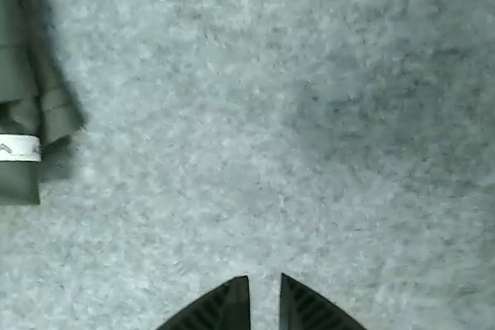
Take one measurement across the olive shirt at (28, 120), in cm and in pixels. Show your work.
Physical size ≈ 7.4 cm
Opposite edges: (28, 18), (28, 203)
Apparent size = 203 − 18 = 185 px
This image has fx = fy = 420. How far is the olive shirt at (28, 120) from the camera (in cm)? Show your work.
Depth = focal length × physical size ÷ apparent size = 420 × 7.4 ÷ 185 = 16.8 cm
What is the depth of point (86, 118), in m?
0.181
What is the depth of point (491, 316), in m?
0.202
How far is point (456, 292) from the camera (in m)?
0.199
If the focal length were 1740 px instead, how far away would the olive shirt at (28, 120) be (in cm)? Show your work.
Depth = focal length × physical size ÷ apparent size = 1740 × 7.4 ÷ 185 = 69.6 cm
